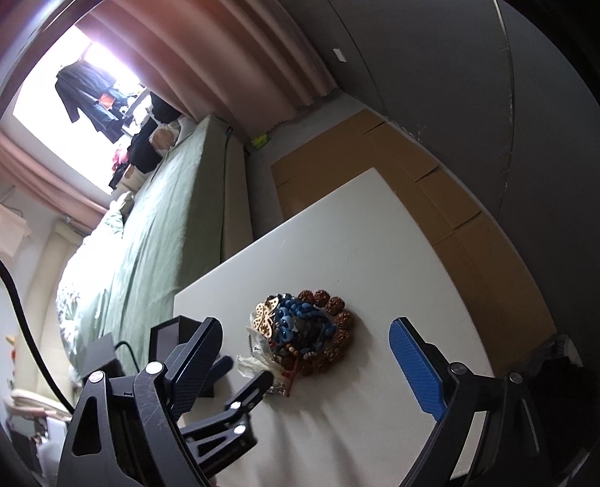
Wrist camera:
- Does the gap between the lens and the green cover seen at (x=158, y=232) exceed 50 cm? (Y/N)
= Y
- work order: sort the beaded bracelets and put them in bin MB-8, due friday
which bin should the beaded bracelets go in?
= bin MB-8
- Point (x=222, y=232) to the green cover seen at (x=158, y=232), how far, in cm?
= 23.6
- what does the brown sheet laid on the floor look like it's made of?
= cardboard
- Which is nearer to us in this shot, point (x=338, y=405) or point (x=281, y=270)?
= point (x=338, y=405)
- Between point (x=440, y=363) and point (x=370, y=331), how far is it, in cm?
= 14.3
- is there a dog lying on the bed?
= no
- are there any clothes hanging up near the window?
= yes, there are some dark clothes hanging in front of the window.
